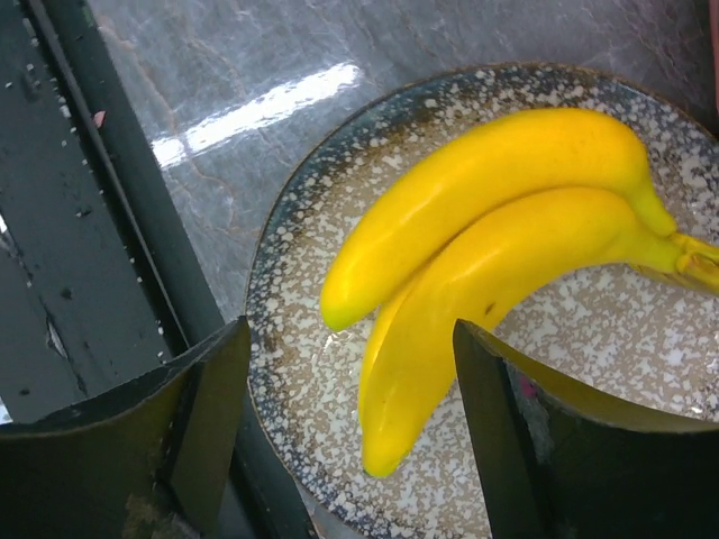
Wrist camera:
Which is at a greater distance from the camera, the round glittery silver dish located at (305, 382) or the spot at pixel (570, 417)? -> The round glittery silver dish located at (305, 382).
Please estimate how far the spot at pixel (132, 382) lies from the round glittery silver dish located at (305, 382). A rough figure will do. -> About 16 centimetres.
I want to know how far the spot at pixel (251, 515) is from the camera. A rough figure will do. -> About 28 centimetres.
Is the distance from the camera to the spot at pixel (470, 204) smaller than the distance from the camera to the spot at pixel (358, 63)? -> Yes.
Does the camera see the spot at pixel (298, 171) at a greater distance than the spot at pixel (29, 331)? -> No.
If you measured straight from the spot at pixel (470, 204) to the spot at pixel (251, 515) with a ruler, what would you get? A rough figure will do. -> About 24 centimetres.
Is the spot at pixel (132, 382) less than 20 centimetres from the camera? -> Yes.
